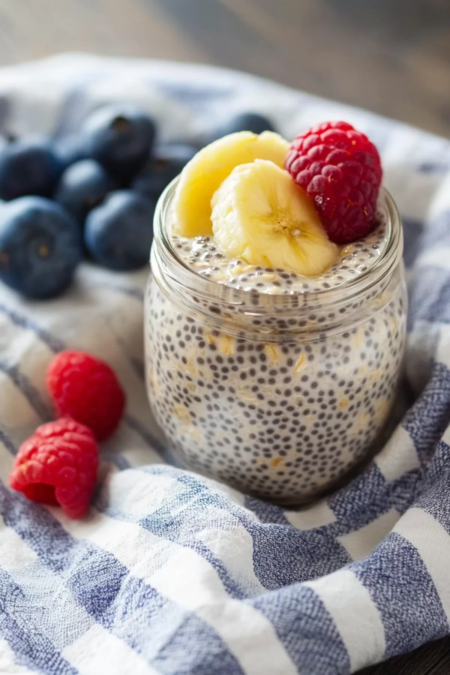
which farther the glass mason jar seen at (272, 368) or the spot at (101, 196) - the spot at (101, 196)
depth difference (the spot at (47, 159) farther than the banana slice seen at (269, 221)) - 9.3 centimeters
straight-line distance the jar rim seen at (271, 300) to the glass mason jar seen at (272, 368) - 1.9 centimeters
